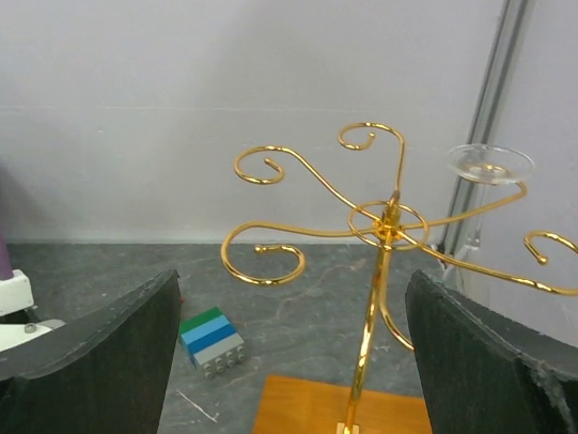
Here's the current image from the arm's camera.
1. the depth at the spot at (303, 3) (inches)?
24.4 in.
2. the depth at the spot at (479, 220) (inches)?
28.9 in.
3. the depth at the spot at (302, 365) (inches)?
23.9 in.
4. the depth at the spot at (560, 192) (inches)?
20.5 in.
